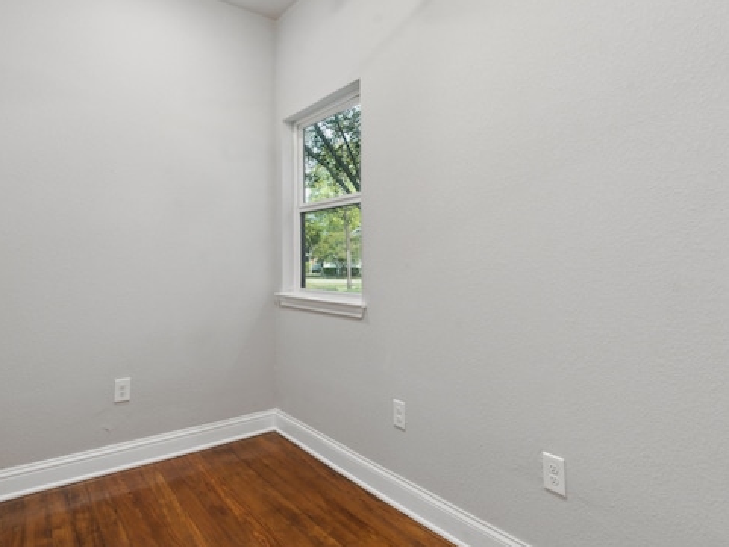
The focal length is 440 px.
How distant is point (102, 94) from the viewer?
227 cm

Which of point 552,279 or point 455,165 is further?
point 455,165

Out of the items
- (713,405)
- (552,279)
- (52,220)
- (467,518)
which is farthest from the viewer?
(52,220)

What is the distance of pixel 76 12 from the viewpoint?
7.20 feet

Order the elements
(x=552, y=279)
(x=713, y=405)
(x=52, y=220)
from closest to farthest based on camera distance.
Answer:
(x=713, y=405) → (x=552, y=279) → (x=52, y=220)

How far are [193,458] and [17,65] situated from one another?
2.17 metres

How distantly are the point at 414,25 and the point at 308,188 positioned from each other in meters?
1.23

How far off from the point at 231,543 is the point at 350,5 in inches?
99.2

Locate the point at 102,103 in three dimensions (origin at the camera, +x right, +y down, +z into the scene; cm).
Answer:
(-137, -89, 227)

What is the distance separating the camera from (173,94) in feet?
8.18

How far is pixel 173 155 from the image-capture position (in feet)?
8.17

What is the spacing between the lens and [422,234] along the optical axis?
1.85 m

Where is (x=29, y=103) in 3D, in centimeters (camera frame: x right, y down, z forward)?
(-161, -82, 208)

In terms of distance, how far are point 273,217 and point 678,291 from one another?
2.28 m

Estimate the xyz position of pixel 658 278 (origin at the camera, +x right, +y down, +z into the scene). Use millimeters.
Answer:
(777, 11, 1173)

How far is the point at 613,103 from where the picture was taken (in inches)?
49.5

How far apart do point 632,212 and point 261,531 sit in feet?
5.79

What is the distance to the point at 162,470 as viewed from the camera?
2.31 m

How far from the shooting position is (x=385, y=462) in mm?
2049

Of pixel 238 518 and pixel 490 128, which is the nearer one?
pixel 490 128

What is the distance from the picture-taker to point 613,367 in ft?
4.16

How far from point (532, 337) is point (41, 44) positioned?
259 cm

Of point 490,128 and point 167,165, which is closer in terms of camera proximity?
point 490,128
